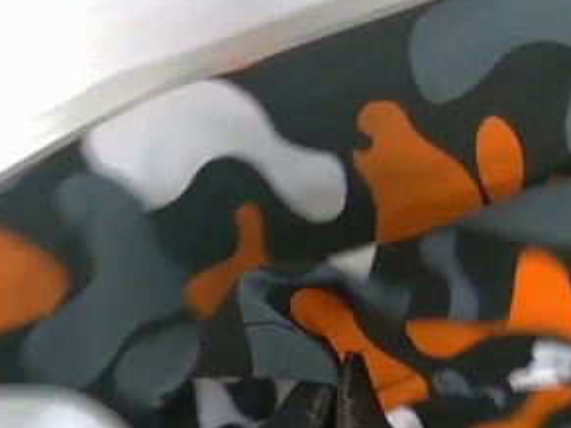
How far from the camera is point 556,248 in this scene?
16.7cm

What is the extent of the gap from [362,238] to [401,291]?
0.57 inches

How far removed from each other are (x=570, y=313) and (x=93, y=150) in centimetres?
10.8

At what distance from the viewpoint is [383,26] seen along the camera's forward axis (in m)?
0.162

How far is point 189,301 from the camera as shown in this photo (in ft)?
0.541

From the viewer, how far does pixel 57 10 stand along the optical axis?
0.529 feet

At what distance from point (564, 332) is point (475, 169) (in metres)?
0.042

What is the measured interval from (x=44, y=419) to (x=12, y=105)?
0.212 feet

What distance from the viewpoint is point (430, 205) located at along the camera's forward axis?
17.0cm

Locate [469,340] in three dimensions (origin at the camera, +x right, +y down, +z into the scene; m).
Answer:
(0.041, 0.028, 0.168)

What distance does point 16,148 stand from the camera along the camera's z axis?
0.166m

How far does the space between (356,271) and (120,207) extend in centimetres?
5.1

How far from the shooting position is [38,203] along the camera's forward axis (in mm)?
159

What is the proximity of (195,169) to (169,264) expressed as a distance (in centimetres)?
2.0

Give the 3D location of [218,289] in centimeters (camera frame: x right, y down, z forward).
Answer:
(-1.4, 1.6, 16.6)

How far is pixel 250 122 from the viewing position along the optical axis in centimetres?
16.2

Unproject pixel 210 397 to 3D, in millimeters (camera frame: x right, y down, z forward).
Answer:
(-16, 39, 163)

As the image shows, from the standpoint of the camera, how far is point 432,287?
6.61 inches
